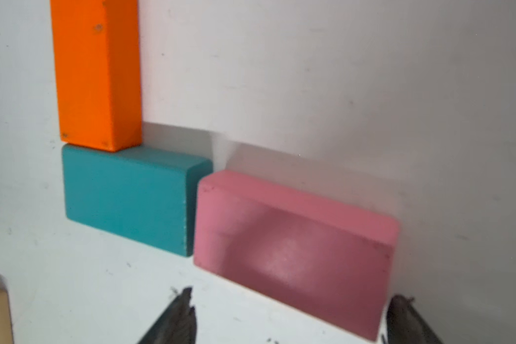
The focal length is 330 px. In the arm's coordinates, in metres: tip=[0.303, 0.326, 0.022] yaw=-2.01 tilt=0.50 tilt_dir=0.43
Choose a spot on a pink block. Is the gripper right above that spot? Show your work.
Pink block: pixel (294, 256)
Going straight down, the gripper lands at: (314, 286)
Gap right in the picture ≈ 0.000 m
Gap up in the picture ≈ 0.020 m
Picture right, in the arm's axes = (cos(yaw), sin(yaw)) = (cos(-2.01), sin(-2.01)) = (-0.425, -0.905)
Picture up, in the arm's axes = (-sin(yaw), cos(yaw)) = (0.905, -0.425)
Move = gap right × picture right + gap up × picture up = 0.000 × (-0.425, -0.905) + 0.020 × (0.905, -0.425) = (0.018, -0.009) m
Goal = tip + move = (0.303, 0.326) + (0.018, -0.009) = (0.321, 0.317) m
Distance to move = √(0.018² + (-0.009)²) = 0.02012 m
Lined up (within 0.02 m)? 0.02012 ≥ 0.02, so no
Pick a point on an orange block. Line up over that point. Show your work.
Orange block: pixel (91, 5)
Going straight down, the gripper lands at: (314, 286)
Gap right in the picture ≈ -0.073 m
Gap up in the picture ≈ 0.084 m
Picture right, in the arm's axes = (cos(yaw), sin(yaw)) = (cos(-2.01), sin(-2.01)) = (-0.425, -0.905)
Picture up, in the arm's axes = (-sin(yaw), cos(yaw)) = (0.905, -0.425)
Move = gap right × picture right + gap up × picture up = -0.073 × (-0.425, -0.905) + 0.084 × (0.905, -0.425) = (0.107, 0.030) m
Goal = tip + move = (0.303, 0.326) + (0.107, 0.030) = (0.410, 0.356) m
Distance to move = √(0.107² + 0.030²) = 0.111 m
Lined up before moving (within 0.02 m)? 0.111 ≥ 0.02, so no
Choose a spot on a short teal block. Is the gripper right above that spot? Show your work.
Short teal block: pixel (126, 199)
Going straight down, the gripper lands at: (314, 286)
Gap right in the picture ≈ -0.062 m
Gap up in the picture ≈ 0.024 m
Picture right, in the arm's axes = (cos(yaw), sin(yaw)) = (cos(-2.01), sin(-2.01)) = (-0.425, -0.905)
Picture up, in the arm's axes = (-sin(yaw), cos(yaw)) = (0.905, -0.425)
Move = gap right × picture right + gap up × picture up = -0.062 × (-0.425, -0.905) + 0.024 × (0.905, -0.425) = (0.048, 0.046) m
Goal = tip + move = (0.303, 0.326) + (0.048, 0.046) = (0.351, 0.372) m
Distance to move = √(0.048² + 0.046²) = 0.066 m
Lined up (within 0.02 m)? 0.066 ≥ 0.02, so no
